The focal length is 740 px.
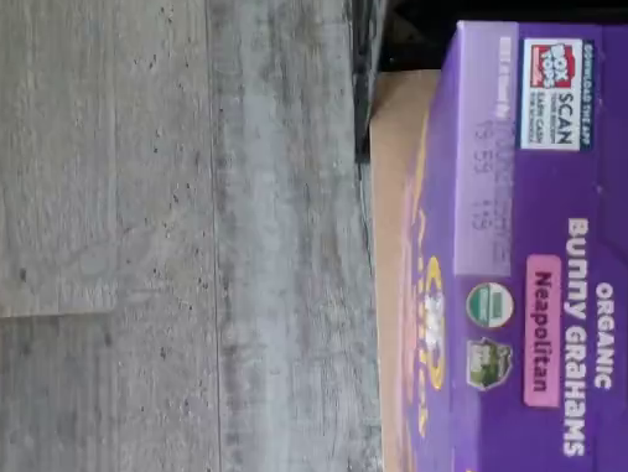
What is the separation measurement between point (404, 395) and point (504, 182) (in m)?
0.125

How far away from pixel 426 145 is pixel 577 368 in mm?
90

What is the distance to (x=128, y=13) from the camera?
17.83 inches

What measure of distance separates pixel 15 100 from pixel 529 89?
365mm

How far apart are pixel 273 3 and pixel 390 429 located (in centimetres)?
26.0

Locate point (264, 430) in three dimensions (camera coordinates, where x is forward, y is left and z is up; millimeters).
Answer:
(426, 28, -110)

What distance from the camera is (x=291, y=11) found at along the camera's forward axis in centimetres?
45.2

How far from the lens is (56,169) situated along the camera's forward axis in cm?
44.3

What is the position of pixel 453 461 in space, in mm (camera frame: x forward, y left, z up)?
(160, -30, -48)

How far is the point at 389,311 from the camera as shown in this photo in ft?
1.179

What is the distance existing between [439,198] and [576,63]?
0.152 ft

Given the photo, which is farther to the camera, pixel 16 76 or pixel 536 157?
pixel 16 76

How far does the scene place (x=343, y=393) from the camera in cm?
42.7

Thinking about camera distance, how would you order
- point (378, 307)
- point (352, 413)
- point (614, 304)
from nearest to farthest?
point (614, 304) < point (378, 307) < point (352, 413)

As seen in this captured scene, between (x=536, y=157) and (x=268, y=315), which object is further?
(x=268, y=315)

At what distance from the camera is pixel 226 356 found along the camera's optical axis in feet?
1.411

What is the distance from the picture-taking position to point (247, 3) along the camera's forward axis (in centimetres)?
45.3

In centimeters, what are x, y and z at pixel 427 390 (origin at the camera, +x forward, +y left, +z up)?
(20.1, -3.1, -4.2)

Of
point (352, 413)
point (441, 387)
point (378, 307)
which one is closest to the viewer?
point (441, 387)

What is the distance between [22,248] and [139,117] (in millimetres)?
101

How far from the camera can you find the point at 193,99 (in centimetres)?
44.7

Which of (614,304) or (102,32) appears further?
(102,32)

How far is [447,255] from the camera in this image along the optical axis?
171 mm
